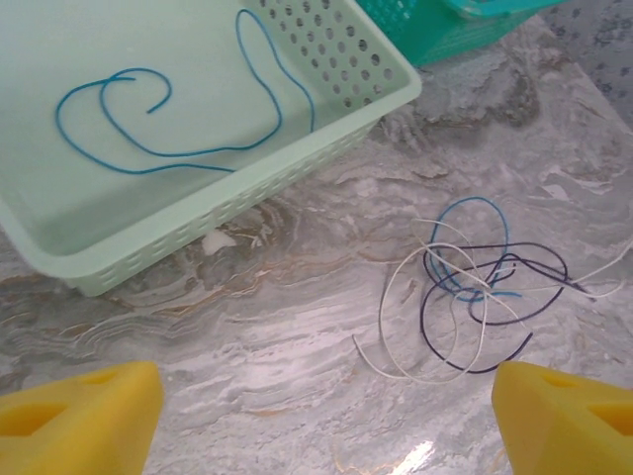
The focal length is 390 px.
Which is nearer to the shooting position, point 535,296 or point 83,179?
point 83,179

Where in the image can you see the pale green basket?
(297,173)

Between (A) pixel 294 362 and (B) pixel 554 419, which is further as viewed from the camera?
(A) pixel 294 362

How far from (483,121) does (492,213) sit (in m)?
0.115

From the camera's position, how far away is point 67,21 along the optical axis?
281 mm

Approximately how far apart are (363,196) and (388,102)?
0.289ft

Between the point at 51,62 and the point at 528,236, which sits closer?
the point at 51,62

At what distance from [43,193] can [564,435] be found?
272 mm

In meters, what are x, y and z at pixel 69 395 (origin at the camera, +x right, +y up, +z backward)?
(-0.048, -0.030, -0.073)

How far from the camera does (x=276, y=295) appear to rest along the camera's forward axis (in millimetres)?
261

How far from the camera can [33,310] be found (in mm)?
209

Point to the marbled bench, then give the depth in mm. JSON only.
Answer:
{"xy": [277, 327], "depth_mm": 253}

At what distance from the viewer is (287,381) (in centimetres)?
24.2

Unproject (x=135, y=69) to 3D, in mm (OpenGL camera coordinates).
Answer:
(-138, 125, -285)

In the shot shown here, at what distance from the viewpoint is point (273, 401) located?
0.234m

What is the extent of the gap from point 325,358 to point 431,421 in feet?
0.285

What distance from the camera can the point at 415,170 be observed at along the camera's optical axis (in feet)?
1.156

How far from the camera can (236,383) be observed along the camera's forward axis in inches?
9.10

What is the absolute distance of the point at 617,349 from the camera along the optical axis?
0.355 metres

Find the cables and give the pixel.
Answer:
(475, 293)
